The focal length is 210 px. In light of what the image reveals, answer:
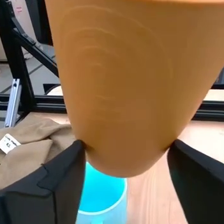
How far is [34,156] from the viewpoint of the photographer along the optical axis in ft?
1.352

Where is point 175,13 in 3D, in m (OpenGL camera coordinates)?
(0.015, 0.023, -0.048)

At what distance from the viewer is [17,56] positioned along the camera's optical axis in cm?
52.0

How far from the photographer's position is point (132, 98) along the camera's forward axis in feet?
0.225

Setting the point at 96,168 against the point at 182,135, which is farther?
the point at 182,135

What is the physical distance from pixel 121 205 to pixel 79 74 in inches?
8.35

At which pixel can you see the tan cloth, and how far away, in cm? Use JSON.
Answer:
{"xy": [22, 153], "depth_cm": 42.1}

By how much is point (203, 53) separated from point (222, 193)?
4.2 cm

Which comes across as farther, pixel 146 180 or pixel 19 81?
pixel 19 81

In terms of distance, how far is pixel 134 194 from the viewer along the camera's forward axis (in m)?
0.366

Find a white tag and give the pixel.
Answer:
(7, 145)

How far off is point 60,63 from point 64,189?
4.3 cm

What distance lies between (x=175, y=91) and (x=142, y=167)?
5.3cm

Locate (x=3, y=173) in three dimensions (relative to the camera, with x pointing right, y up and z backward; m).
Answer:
(-0.215, -0.121, -0.398)

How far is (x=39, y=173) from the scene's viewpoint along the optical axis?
68 mm

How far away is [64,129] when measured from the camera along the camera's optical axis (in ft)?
1.638

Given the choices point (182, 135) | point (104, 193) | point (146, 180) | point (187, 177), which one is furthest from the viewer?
point (182, 135)

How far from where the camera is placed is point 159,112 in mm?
74

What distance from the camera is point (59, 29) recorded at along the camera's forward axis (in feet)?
0.202
